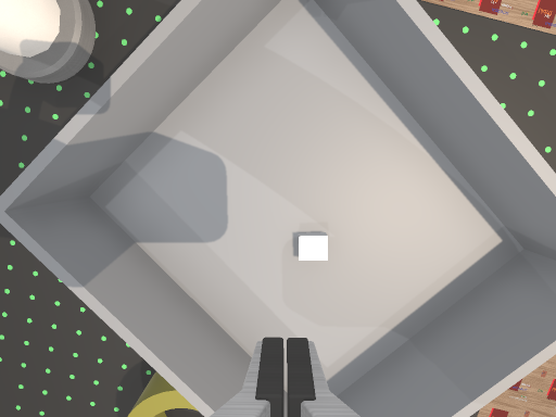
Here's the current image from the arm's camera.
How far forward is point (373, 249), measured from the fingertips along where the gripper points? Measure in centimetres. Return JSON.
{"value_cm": 17.1}
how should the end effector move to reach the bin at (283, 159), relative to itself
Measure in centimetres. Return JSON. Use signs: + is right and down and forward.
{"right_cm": -0.1, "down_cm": -6.8, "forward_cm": 17.1}
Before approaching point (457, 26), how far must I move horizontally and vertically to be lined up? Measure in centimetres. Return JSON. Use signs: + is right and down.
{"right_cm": 13.8, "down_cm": -17.2}
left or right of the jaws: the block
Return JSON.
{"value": "right"}
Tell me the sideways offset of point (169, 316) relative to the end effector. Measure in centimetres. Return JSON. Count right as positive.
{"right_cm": -9.0}
